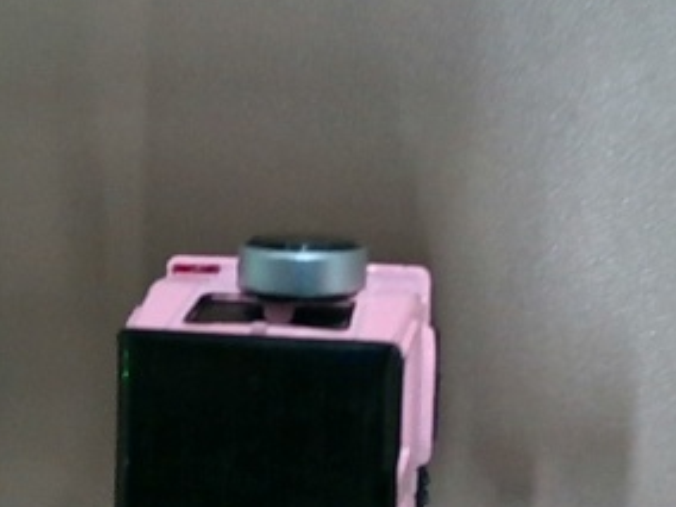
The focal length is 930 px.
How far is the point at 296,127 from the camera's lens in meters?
0.172

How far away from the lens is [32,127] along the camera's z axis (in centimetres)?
17.7

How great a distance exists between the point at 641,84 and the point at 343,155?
2.20 inches

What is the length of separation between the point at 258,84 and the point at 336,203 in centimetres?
2.7

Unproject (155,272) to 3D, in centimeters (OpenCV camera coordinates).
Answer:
(-3.5, 0.3, 17.8)

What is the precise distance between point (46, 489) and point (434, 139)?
103mm

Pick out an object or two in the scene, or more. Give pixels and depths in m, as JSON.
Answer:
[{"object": "silver round knob", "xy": [301, 265], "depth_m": 0.139}]

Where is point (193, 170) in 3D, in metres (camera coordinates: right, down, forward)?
(-0.027, -0.016, 0.175)

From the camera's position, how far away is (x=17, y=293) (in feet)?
0.598

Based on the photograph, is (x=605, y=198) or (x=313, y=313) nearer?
(x=313, y=313)

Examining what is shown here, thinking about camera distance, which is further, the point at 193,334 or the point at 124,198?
the point at 124,198

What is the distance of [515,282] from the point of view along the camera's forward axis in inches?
6.73

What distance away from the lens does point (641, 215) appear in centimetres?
16.7

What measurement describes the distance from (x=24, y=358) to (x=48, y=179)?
3.5 centimetres

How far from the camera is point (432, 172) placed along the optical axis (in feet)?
0.558

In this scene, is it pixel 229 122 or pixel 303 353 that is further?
pixel 229 122

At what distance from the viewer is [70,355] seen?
18.3 centimetres

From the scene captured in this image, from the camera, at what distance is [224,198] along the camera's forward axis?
0.574 feet
